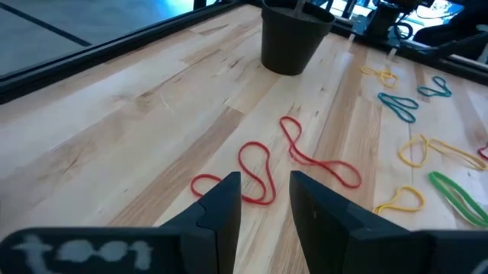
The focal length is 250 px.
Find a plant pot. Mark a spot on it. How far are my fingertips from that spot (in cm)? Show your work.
Where the fingertips would meet: at (268, 182), depth ≈ 11.0 cm
Plant pot: at (293, 34), depth ≈ 38.1 cm
Ahead = object depth - fingertip depth = 38.1 - 11.0 = 27.1 cm
Right of the fingertips ≈ 6.4 cm
Down from the fingertips ≈ -18.2 cm
Distance = √(ahead² + right² + down²) = √(27.1² + 6.4² + (-18.2)²) = 33.3 cm
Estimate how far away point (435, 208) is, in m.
0.274
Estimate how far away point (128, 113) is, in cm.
29.4
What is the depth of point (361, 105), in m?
0.408
